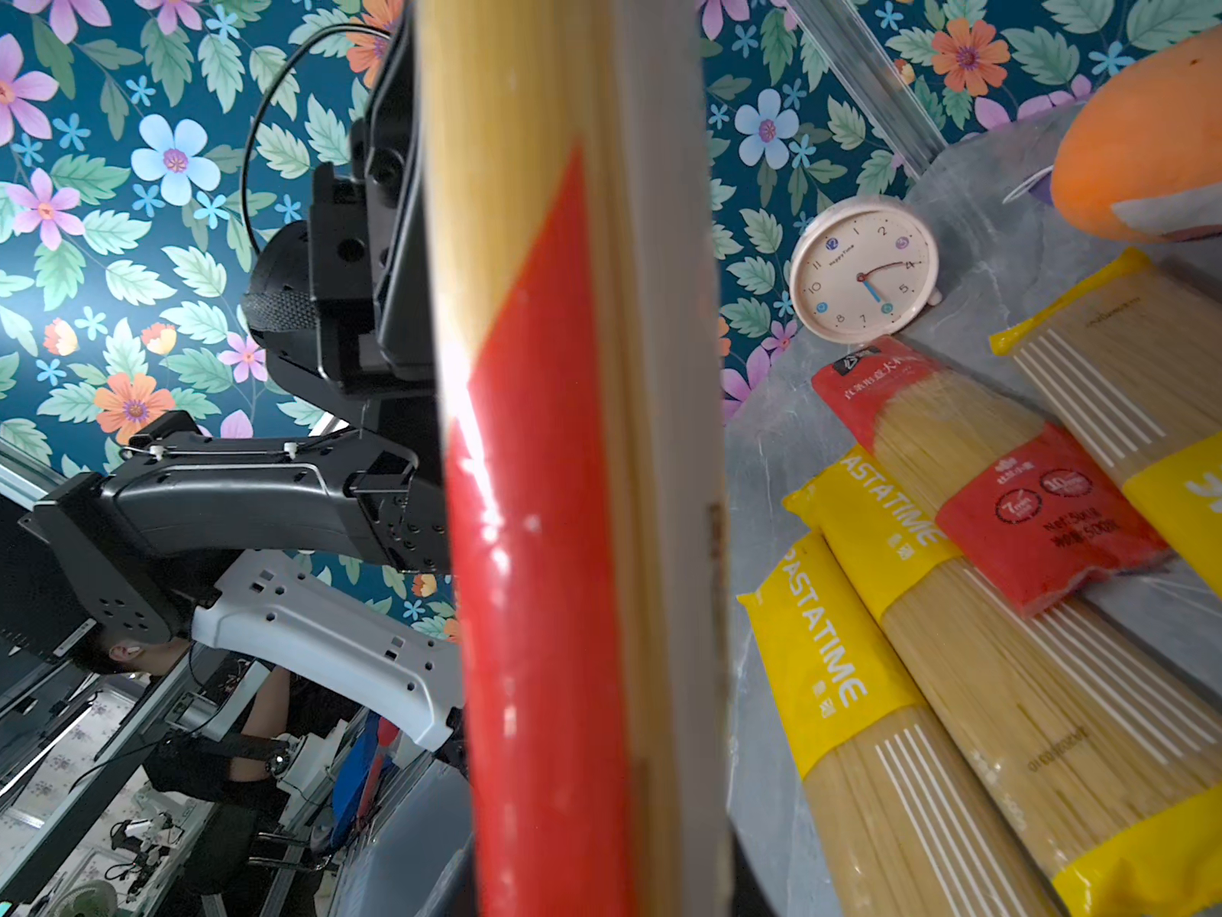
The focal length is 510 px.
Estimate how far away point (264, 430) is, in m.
0.655
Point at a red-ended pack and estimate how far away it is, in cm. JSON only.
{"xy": [1042, 520], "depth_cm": 26.3}
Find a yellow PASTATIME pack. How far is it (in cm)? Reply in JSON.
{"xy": [838, 676], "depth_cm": 30.8}
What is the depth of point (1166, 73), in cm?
28.4
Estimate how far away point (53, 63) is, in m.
0.545
